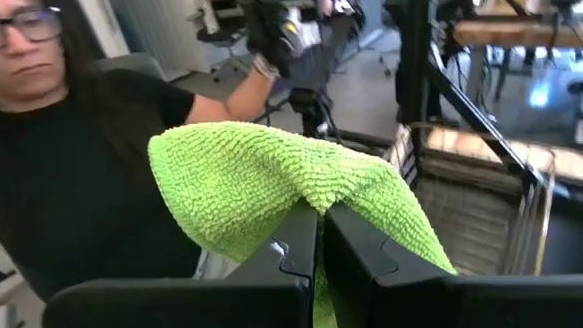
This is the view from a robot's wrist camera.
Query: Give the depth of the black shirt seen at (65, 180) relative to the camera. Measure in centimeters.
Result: 53.4 centimeters or so.
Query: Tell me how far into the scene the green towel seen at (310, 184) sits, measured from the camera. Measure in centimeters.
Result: 9.7 centimeters, roughly.
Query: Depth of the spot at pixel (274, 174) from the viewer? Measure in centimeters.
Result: 10.4 centimeters from the camera.
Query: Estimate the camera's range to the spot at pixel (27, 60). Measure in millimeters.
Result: I'd say 469 millimeters.
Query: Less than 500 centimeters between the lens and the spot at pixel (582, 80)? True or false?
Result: True.
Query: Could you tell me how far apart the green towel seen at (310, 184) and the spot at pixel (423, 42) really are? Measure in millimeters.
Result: approx 516 millimeters
